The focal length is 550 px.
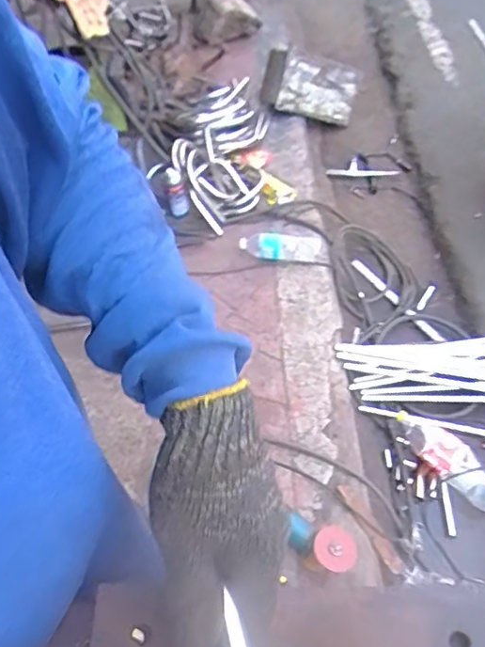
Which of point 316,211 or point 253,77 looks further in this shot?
point 253,77

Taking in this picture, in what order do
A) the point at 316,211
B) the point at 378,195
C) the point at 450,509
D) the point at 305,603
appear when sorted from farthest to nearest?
the point at 378,195
the point at 316,211
the point at 450,509
the point at 305,603

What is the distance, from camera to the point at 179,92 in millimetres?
2019

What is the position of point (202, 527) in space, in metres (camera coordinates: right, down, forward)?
(-0.021, 0.106, 0.283)

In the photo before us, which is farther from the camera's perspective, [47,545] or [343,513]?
[343,513]

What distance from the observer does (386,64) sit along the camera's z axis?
2.28 meters

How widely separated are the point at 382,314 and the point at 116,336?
1.51m

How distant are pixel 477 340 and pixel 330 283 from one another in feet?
1.51

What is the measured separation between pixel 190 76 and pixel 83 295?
195.3cm

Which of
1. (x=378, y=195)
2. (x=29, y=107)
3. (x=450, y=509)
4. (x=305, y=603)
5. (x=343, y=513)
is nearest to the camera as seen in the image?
(x=29, y=107)

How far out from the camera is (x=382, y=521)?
1348 millimetres

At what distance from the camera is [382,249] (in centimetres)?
186.2

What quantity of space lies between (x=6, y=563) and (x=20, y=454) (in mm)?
59

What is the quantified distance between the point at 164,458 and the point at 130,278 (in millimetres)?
104

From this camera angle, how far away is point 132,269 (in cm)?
32.5

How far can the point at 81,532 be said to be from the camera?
310 millimetres

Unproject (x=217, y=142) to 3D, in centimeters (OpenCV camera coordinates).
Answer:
(-8.1, -58.6, 185.4)

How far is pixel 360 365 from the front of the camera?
1535 mm

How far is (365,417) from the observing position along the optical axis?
1.53m

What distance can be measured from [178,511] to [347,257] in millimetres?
1614

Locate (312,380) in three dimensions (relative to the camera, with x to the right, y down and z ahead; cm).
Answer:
(18.6, 15.2, 146.0)

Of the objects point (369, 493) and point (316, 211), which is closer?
point (369, 493)

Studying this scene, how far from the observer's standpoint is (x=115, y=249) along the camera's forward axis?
32.7 cm
